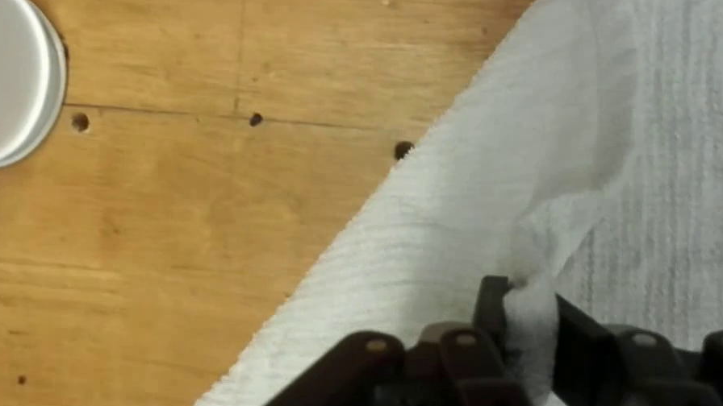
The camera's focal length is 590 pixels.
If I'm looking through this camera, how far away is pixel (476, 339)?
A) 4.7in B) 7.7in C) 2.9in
A
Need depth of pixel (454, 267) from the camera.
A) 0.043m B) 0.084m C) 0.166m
C
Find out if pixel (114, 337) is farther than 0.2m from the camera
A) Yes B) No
A
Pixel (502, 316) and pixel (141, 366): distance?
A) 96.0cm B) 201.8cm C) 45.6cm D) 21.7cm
D
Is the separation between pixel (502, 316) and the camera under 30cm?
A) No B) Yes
B
